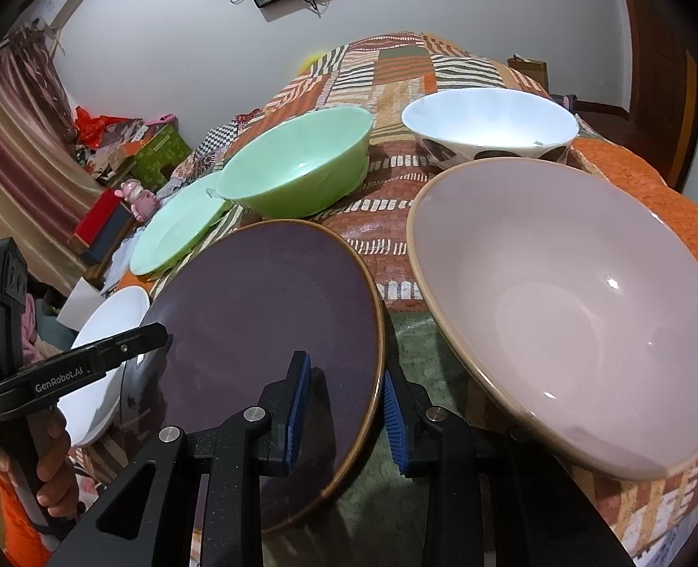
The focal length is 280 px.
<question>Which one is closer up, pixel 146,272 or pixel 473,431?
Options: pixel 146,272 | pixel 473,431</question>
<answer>pixel 473,431</answer>
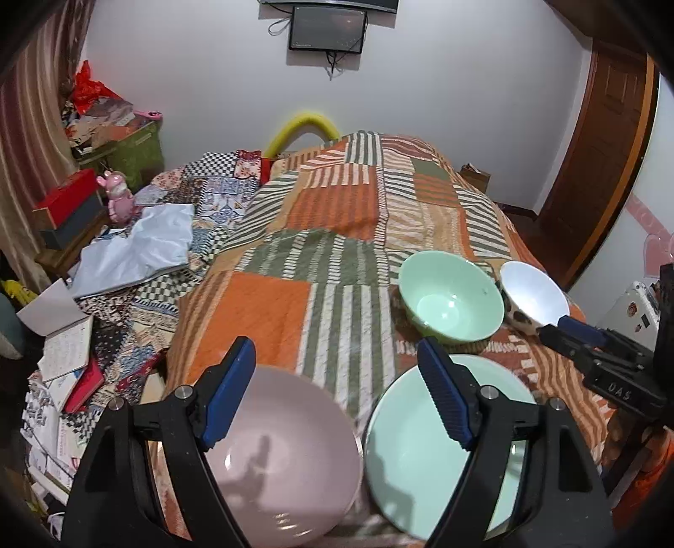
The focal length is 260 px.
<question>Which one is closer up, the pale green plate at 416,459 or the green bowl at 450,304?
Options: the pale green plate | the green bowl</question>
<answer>the pale green plate</answer>
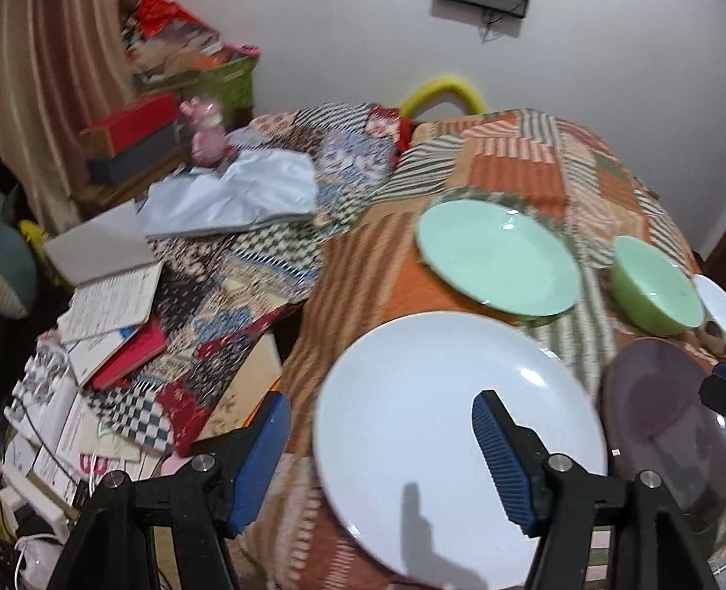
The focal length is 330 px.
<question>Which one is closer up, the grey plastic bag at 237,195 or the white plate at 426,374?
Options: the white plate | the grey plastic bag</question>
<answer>the white plate</answer>
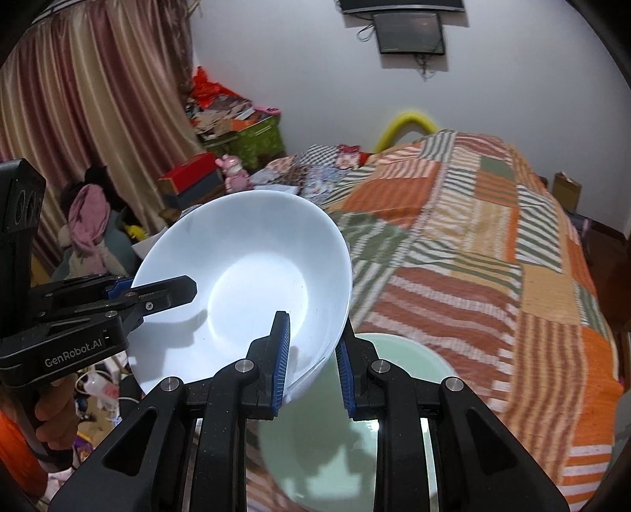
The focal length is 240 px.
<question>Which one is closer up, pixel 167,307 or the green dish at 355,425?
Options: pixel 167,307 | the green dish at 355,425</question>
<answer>pixel 167,307</answer>
